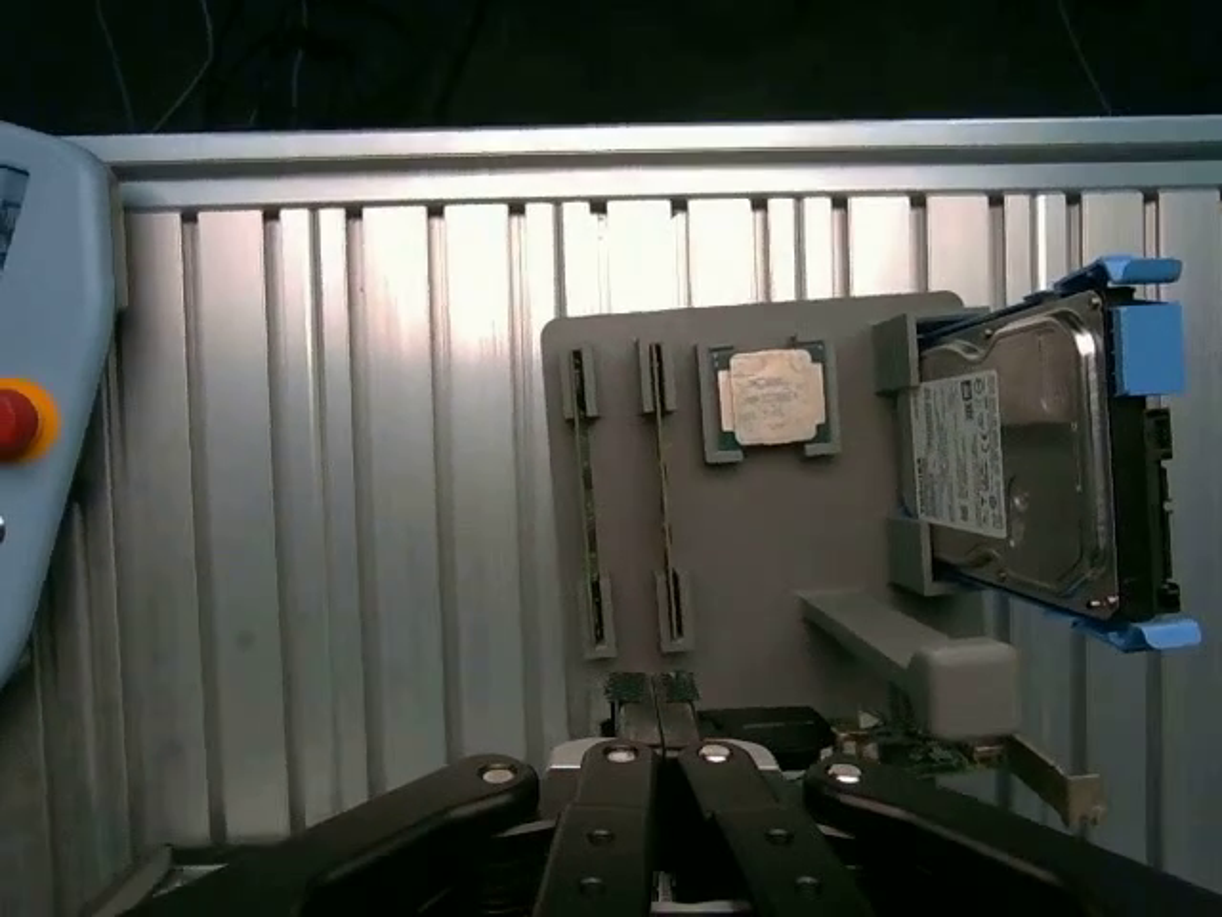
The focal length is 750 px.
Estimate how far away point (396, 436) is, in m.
0.368
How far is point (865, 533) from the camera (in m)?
0.366
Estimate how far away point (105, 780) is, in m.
0.369
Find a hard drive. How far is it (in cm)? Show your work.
Pixel: (1041, 449)
Edges: (1044, 602), (1046, 294)
Size in pixels = √((1046 - 1044)² + (602 - 294)²) = 308 px
Physical size ≈ 10.4 cm
Distance from the camera = focal length · physical size / size in pixels = 750 · 10.4 / 308 = 25.3 cm
